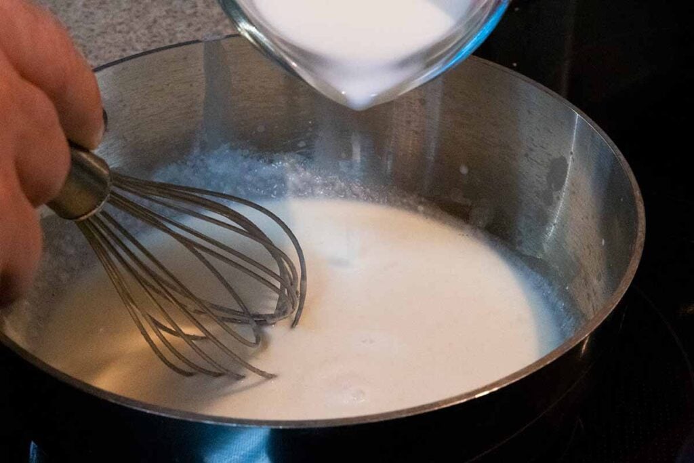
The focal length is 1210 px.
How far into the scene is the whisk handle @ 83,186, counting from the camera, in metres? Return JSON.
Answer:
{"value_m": 0.39}
